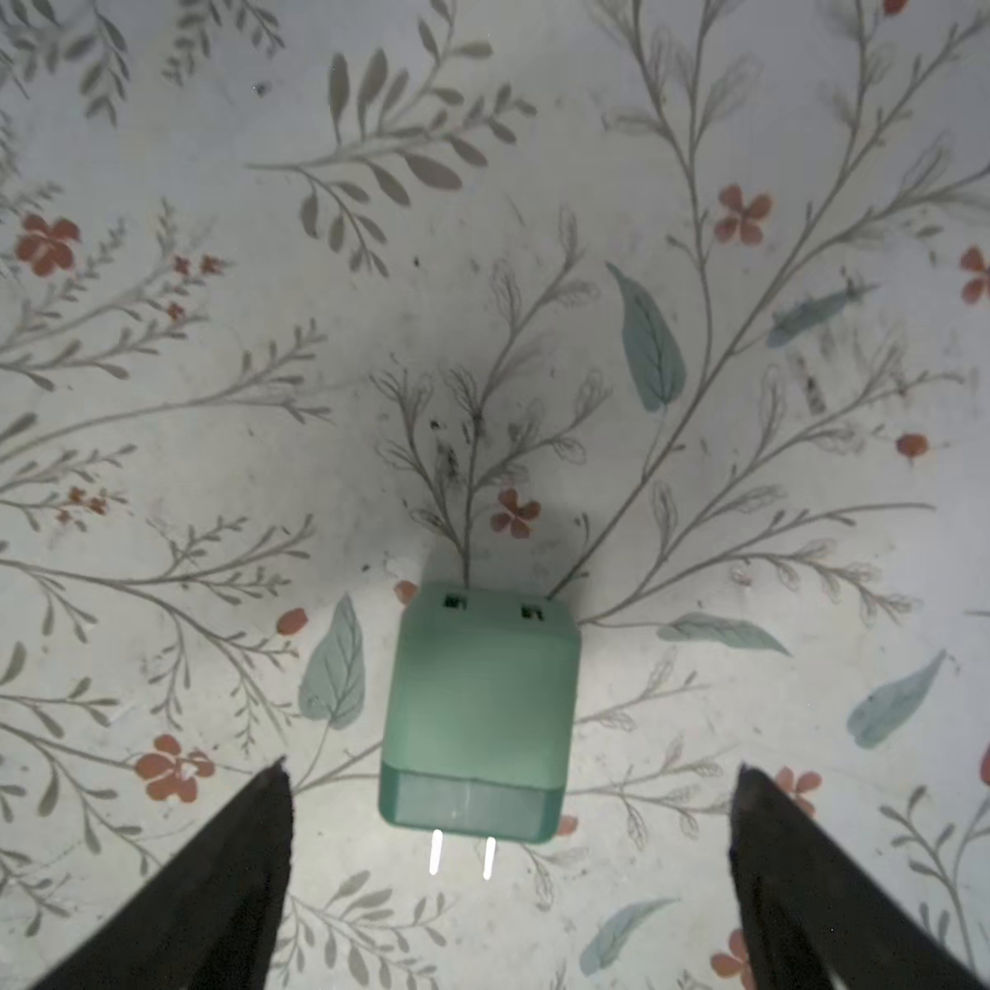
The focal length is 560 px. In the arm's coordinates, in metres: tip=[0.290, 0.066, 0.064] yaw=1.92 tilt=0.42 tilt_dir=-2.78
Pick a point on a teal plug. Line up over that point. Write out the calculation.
Teal plug: pixel (478, 737)
Spot straight below the gripper: (506, 730)
Offset right in the picture ≈ -0.006 m
Offset up in the picture ≈ -0.001 m
Picture right, in the arm's axes = (cos(yaw), sin(yaw)) = (cos(1.92), sin(1.92)) = (-0.342, 0.940)
Picture up, in the arm's axes = (-sin(yaw), cos(yaw)) = (-0.940, -0.342)
Move = offset right · picture right + offset up · picture up = -0.006 · (-0.342, 0.940) + (-0.001) · (-0.940, -0.342) = (0.003, -0.005) m
New position = tip + move = (0.290, 0.066) + (0.003, -0.005) = (0.293, 0.061) m
Length of the move = √(0.003² + (-0.005)²) = 0.006 m
Lined up before the move (within 0.02 m)? 0.006 < 0.02, so yes
